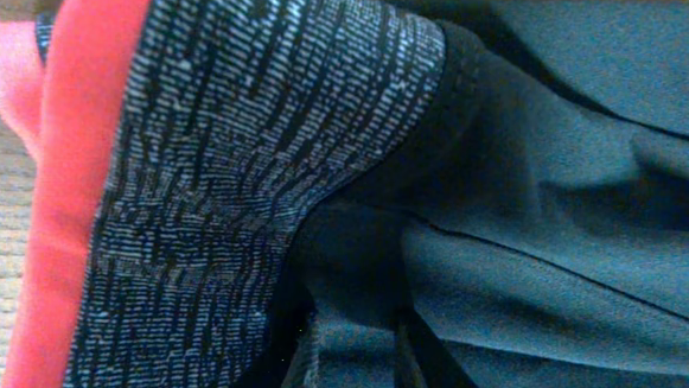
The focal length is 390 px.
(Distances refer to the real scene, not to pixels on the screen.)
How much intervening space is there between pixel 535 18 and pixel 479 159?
1.43 inches

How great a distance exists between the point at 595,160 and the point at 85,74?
0.117 metres

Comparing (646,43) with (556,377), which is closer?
(646,43)

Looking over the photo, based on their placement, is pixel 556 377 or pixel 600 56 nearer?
pixel 600 56

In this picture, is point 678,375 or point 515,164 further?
point 678,375

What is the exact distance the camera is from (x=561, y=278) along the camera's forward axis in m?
0.109

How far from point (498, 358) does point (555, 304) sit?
2.7cm

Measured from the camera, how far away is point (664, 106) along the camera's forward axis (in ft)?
0.328

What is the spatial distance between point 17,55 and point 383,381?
0.115m

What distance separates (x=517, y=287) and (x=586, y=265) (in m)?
0.021

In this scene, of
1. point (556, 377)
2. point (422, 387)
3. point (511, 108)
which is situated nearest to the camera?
point (422, 387)

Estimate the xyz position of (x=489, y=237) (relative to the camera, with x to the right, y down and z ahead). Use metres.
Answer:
(0.039, 0.012, 0.104)

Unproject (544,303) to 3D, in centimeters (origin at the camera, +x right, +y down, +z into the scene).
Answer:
(5.9, 3.2, 11.2)

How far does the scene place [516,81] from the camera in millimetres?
94

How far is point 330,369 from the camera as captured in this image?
0.112 m

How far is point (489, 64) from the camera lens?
9.1 centimetres

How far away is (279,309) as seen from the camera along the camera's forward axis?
97mm

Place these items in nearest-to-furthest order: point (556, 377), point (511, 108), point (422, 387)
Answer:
1. point (422, 387)
2. point (511, 108)
3. point (556, 377)

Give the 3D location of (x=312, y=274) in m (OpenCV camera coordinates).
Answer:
(-0.008, 0.021, 0.101)

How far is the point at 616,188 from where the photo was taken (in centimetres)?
10.5

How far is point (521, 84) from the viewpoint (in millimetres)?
94

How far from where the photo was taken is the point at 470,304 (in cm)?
11.0

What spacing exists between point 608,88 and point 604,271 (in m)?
0.052
